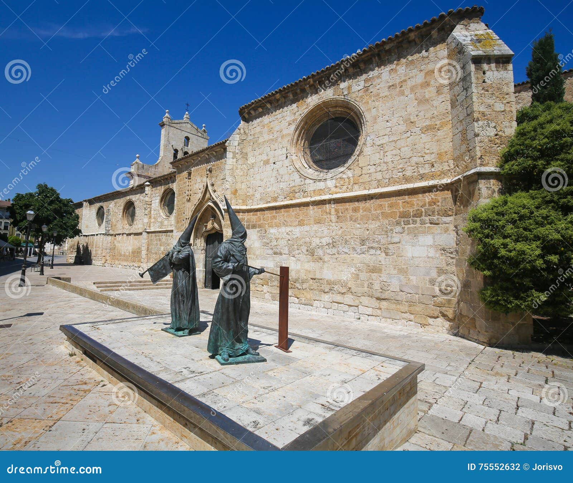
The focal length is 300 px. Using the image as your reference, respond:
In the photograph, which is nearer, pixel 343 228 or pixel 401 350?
pixel 401 350

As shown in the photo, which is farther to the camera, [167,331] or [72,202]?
[72,202]

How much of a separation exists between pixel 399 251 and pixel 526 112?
4369 mm

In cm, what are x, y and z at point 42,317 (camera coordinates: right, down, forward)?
(-638, 199, 790)

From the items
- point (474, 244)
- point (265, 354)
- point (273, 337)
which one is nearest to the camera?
point (265, 354)

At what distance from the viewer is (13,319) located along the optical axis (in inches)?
300

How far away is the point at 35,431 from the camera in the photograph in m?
2.79

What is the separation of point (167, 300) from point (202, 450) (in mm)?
8743

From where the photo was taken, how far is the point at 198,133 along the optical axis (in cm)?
2622

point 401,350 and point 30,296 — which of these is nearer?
point 401,350

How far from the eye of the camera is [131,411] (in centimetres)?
318

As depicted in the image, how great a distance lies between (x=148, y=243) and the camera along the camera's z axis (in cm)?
2028

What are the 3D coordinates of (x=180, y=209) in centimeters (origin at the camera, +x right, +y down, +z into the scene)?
(-567, -168, 1616)

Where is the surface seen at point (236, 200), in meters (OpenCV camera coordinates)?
(-1.93, -1.60, 11.77)

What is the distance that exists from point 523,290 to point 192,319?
6.12 metres

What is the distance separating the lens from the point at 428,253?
7.41m

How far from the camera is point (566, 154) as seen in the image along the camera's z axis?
217 inches

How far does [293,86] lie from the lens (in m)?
10.4

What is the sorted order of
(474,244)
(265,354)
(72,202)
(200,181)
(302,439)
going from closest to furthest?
(302,439), (265,354), (474,244), (200,181), (72,202)

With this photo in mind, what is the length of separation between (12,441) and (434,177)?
842cm

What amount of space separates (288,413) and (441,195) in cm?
652

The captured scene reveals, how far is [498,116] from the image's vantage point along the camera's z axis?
6.55 meters

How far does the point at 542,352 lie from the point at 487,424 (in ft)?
11.9
